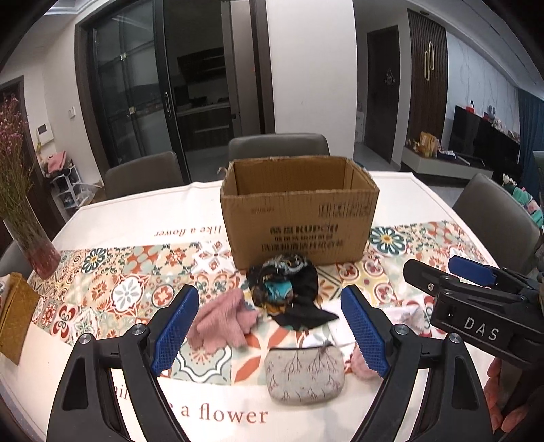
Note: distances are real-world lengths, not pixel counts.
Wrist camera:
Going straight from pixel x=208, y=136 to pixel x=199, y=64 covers 132.6 centimeters.
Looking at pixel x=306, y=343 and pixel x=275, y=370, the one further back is pixel x=306, y=343.
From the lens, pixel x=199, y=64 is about 245.5 centimeters away.
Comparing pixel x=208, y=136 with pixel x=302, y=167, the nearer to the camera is pixel x=302, y=167.
